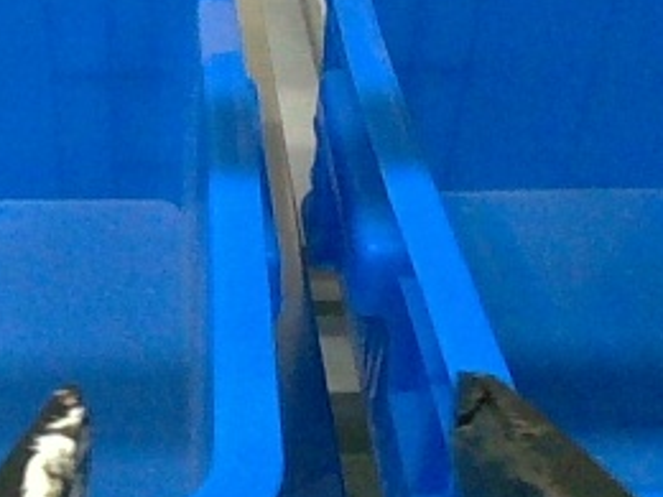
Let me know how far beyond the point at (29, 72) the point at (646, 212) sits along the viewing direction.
About 9.6 cm further away.

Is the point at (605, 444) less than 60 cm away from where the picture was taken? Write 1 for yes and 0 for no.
1

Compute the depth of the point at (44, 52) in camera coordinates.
The depth is 46.2 cm.

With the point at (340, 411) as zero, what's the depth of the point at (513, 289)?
The gap is 8.3 cm.

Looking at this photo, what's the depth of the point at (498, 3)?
Maybe 48.6 cm.

